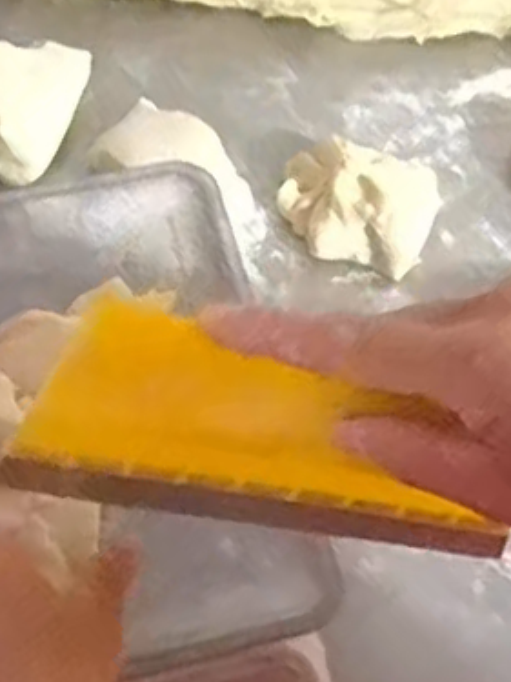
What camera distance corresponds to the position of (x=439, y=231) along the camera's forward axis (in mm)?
655

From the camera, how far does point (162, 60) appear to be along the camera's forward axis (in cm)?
70.0

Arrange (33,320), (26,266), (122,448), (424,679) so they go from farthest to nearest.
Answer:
(424,679) > (26,266) > (33,320) > (122,448)

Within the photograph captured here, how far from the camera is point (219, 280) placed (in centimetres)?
50.6

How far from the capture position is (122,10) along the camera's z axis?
71.5 centimetres

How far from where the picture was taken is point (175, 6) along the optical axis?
0.715 meters

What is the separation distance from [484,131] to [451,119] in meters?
0.023

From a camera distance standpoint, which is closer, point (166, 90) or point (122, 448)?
point (122, 448)

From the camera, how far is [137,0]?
71.8 centimetres

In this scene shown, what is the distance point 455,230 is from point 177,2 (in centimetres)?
24.7

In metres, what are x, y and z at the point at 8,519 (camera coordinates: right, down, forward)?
(-0.104, 0.075, 0.434)

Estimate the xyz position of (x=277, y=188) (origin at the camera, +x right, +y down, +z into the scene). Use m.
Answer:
(0.013, -0.096, 0.667)

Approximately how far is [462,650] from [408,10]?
412 millimetres

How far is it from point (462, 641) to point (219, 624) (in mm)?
181

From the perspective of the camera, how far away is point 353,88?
2.307 feet

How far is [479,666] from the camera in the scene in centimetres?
55.2

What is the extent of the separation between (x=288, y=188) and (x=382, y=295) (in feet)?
0.288

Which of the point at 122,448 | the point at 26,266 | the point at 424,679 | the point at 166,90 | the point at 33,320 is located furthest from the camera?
the point at 166,90

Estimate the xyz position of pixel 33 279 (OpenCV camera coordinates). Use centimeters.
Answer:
(-10.7, -3.0, 50.2)

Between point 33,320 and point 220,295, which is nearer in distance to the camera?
point 33,320

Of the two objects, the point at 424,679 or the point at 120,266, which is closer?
the point at 120,266

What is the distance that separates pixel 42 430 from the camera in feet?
1.206

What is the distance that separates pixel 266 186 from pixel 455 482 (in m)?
0.379
